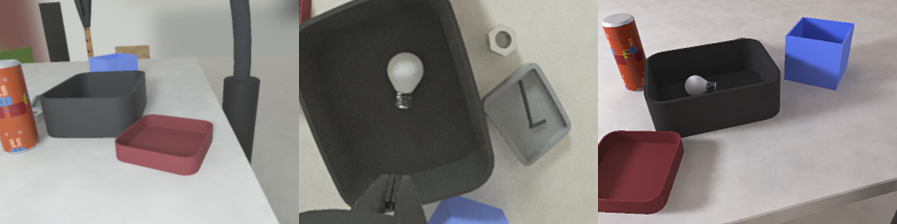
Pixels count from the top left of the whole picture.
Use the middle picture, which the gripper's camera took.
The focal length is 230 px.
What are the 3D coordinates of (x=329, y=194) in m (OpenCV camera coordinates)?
(-0.166, 0.122, 0.289)

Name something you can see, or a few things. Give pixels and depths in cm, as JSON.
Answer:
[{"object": "bin", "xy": [364, 95], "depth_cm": 25.9}, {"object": "hex key", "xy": [528, 108], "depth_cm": 27.8}, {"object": "bulb", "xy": [405, 76], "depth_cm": 22.3}, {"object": "nut", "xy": [508, 36], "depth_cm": 25.4}]

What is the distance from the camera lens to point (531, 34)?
0.871 feet

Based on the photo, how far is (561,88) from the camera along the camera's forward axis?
0.938 feet

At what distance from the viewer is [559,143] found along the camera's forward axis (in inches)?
11.98

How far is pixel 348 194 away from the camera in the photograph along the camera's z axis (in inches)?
8.86

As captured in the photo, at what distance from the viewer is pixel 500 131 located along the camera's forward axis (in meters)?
0.275

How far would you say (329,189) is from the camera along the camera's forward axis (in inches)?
11.32

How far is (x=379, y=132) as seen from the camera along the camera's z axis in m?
0.272

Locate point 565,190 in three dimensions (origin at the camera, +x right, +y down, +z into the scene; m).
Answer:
(0.188, 0.124, 0.327)

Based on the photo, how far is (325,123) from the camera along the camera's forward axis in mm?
222
